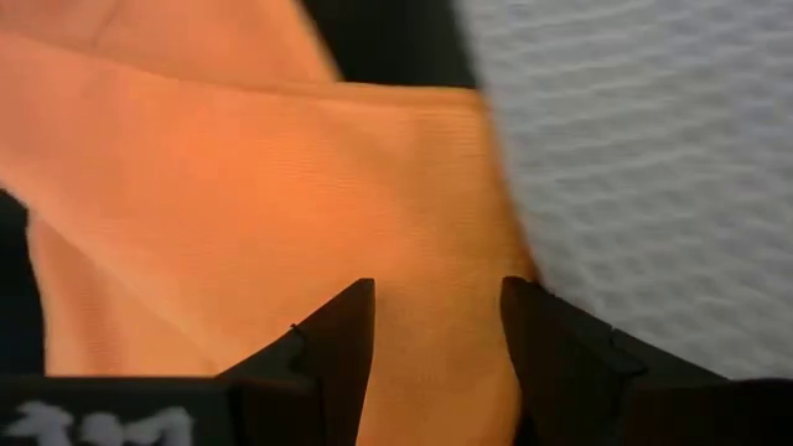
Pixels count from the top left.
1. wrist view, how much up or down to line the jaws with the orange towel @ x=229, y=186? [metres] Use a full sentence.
In the gripper's frame, the orange towel @ x=229, y=186 sits relative to its pointing line, up or down, at 0.014 m up.
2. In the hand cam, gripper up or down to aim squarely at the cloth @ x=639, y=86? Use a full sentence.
To be aimed dead at the cloth @ x=639, y=86, I should move in my camera view up.
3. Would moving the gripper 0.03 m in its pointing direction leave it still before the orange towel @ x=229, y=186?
Yep.
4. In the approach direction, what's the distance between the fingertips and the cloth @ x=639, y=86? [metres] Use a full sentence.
In the pointing direction, the distance still to close between the jaws and the cloth @ x=639, y=86 is 0.011 m.
